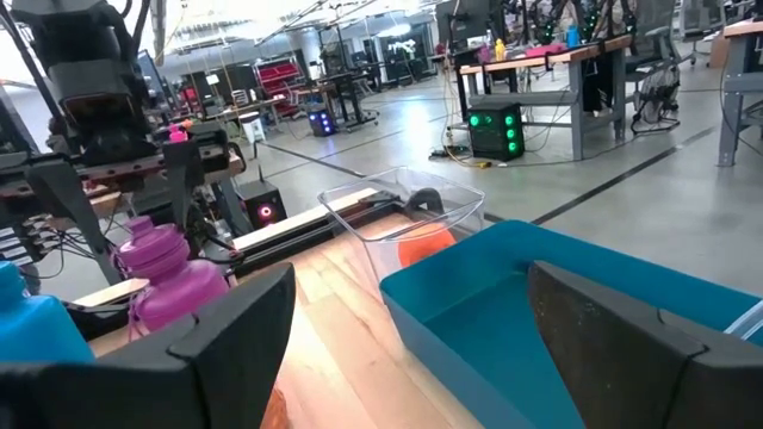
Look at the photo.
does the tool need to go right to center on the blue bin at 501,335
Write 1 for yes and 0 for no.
1
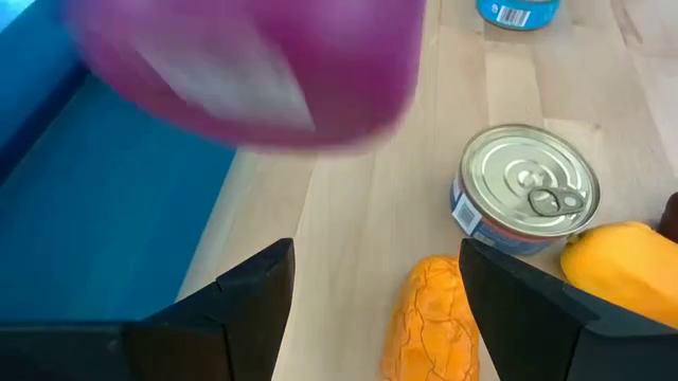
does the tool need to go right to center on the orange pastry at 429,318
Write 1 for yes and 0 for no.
1
